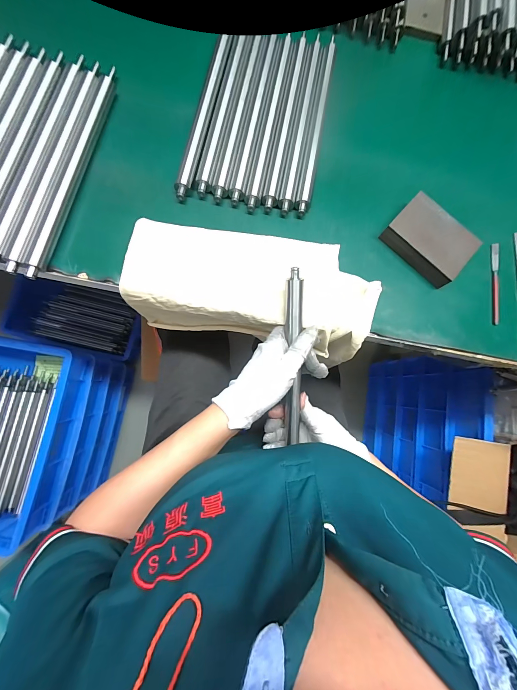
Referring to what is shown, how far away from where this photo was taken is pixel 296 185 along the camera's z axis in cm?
33.9

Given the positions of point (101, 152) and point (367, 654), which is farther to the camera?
point (101, 152)

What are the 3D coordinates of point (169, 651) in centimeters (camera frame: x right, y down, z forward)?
(-4.3, 14.9, 13.8)

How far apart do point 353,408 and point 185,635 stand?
99.9cm

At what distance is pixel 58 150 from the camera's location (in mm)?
313

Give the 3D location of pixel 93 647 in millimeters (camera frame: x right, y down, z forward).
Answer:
(-88, 162, 151)

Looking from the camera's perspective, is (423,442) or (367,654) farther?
(423,442)

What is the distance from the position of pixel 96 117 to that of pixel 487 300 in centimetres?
52.4

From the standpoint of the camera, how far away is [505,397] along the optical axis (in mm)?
584

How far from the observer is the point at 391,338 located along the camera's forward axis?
330mm

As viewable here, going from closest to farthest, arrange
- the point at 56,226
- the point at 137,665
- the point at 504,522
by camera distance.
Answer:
the point at 137,665, the point at 56,226, the point at 504,522

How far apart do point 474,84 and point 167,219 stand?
51.0 centimetres

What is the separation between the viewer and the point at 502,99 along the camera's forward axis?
43.2cm

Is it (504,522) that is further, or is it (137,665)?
(504,522)

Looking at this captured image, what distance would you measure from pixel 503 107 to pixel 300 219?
0.394m

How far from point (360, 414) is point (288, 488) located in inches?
36.53

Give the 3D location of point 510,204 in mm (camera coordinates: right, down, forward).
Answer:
(360, -200, 404)

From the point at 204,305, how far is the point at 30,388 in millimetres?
561

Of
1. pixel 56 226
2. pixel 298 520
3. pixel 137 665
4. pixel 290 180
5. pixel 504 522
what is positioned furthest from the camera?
pixel 504 522

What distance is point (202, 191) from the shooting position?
329 mm

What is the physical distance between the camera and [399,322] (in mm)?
338

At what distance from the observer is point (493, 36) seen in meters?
0.382

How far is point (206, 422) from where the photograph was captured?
0.918ft
